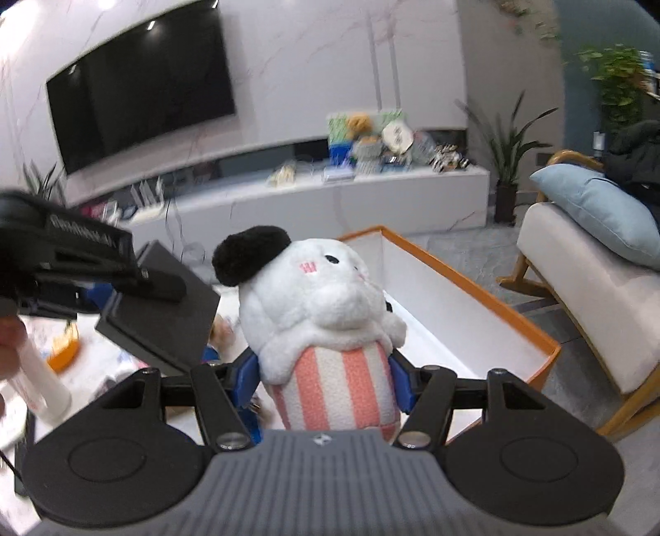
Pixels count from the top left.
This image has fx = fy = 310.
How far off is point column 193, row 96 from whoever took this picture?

1190 mm

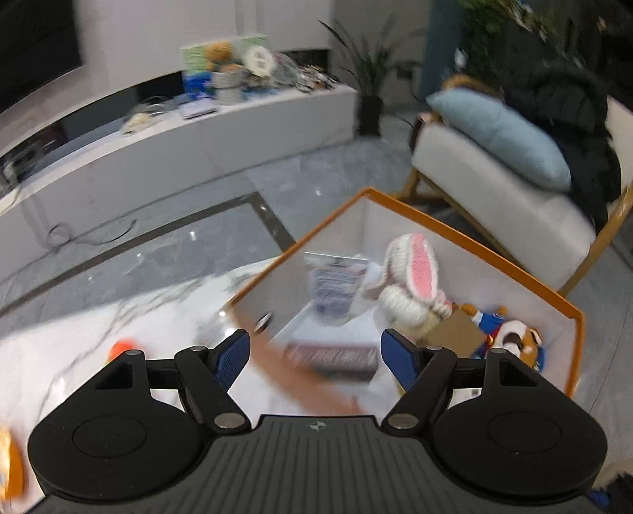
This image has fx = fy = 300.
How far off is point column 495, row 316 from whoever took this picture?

272 mm

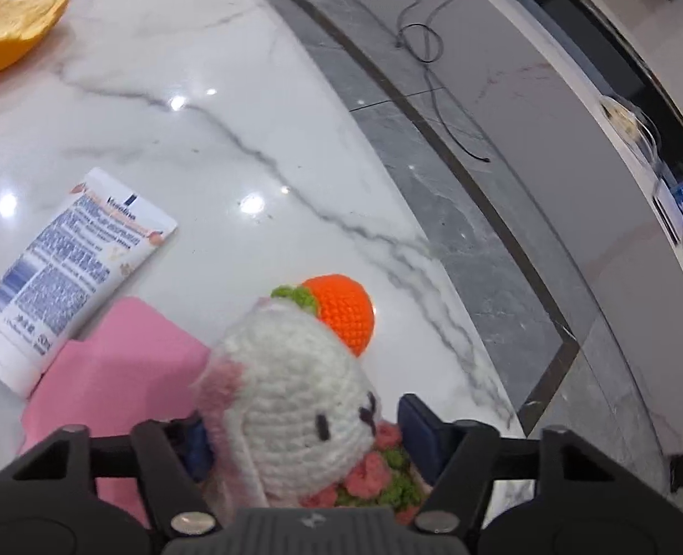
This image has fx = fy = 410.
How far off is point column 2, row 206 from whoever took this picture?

164 mm

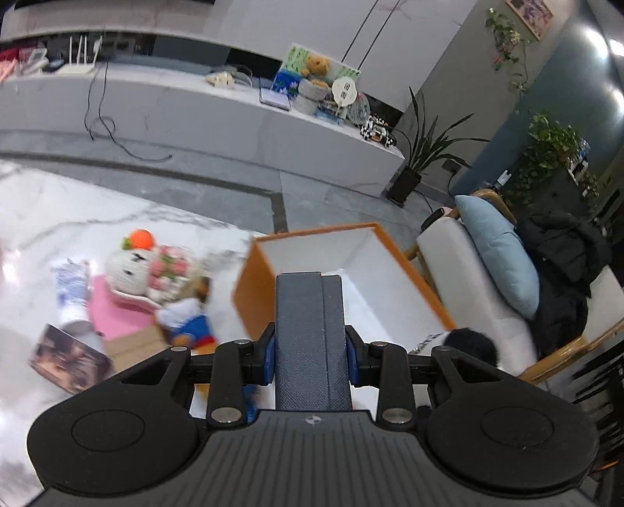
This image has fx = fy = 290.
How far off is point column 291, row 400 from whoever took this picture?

104 mm

